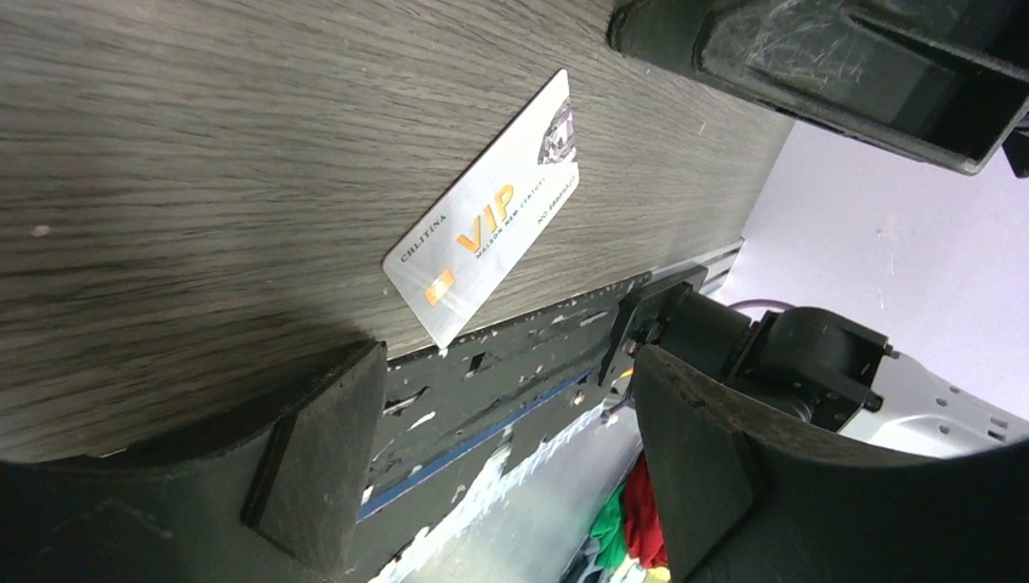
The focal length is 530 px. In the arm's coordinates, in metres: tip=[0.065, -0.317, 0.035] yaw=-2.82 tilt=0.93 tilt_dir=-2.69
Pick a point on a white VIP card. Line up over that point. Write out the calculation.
White VIP card: at (452, 260)
Where the gripper would land: (428, 311)
Gap right in the picture ≈ 0.012 m
Gap up in the picture ≈ 0.013 m
Picture right, in the arm's axes = (cos(yaw), sin(yaw)) = (cos(-2.82), sin(-2.82)) = (-0.949, -0.316)
Picture up, in the arm's axes = (-sin(yaw), cos(yaw)) = (0.316, -0.949)
Move = gap right · picture right + gap up · picture up = 0.012 · (-0.949, -0.316) + 0.013 · (0.316, -0.949) = (-0.007, -0.016) m
New position = tip + move = (0.065, -0.317) + (-0.007, -0.016) = (0.058, -0.333) m
Length of the move = √((-0.007)² + (-0.016)²) = 0.017 m
Lined up before the move (within 0.02 m)? 0.017 < 0.02, so yes
